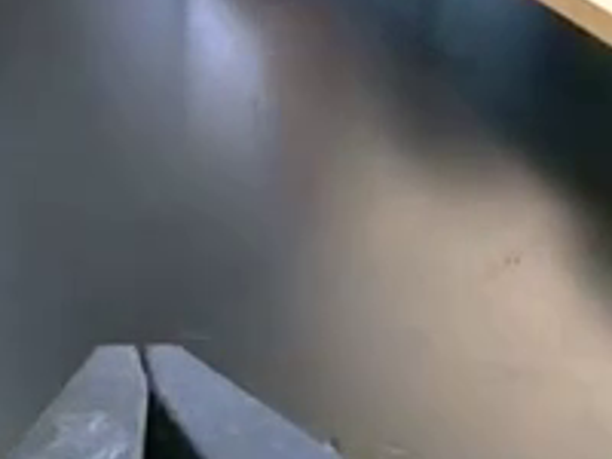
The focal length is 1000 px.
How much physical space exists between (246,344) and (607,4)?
0.687 ft

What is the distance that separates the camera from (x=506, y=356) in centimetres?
32.9

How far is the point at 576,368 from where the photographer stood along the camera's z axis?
331 mm

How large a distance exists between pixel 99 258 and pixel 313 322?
71mm

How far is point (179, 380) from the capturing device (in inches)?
3.66

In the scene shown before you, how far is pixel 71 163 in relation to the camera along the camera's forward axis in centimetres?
35.6

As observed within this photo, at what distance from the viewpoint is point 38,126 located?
1.205ft

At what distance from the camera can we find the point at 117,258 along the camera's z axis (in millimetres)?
324

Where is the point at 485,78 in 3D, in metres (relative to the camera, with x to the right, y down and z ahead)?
(0.072, -0.064, 0.451)

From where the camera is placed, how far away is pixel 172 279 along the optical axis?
0.322m

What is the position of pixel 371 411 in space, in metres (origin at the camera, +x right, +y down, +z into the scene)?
(0.017, 0.052, 0.300)

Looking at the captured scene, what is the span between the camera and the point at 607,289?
1.190 feet

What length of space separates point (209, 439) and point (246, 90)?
33.8 cm

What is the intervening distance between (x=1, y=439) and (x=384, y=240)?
15.4 centimetres

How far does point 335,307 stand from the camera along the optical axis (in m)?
0.329

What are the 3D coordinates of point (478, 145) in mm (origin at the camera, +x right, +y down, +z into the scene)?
(63, -33, 412)
